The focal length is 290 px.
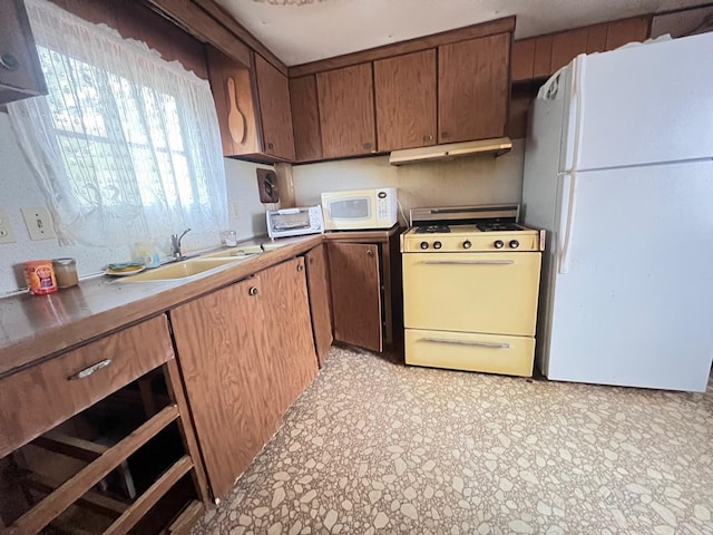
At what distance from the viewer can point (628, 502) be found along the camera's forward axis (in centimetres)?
107

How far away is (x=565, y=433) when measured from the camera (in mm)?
1386

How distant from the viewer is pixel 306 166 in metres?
2.63

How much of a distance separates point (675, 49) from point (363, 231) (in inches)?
67.2

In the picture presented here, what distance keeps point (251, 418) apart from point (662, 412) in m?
2.02

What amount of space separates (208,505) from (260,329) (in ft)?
2.18

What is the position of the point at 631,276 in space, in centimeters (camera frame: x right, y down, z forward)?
(143, 5, 150)

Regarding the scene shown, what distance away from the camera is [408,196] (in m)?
2.46

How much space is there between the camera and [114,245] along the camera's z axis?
1243mm

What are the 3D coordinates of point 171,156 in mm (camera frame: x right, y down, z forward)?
(-939, -561, 1461)

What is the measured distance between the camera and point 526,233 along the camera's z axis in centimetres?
162

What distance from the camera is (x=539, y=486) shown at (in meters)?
1.15

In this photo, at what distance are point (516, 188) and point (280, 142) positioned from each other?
71.5 inches

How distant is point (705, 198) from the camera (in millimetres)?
1358

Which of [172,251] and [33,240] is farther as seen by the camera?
[172,251]

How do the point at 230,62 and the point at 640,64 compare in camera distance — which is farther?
the point at 230,62

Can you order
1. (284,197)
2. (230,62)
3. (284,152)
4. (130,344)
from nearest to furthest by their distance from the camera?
(130,344) < (230,62) < (284,152) < (284,197)

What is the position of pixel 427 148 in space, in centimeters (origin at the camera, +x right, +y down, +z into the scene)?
(50, -84, 205)

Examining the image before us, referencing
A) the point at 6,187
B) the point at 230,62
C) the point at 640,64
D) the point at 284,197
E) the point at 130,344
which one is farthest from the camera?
the point at 284,197

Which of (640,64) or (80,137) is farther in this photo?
(640,64)

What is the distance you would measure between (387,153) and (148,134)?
1.53 meters

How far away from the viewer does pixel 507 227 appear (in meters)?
1.86

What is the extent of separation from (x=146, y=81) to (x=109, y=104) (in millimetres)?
244
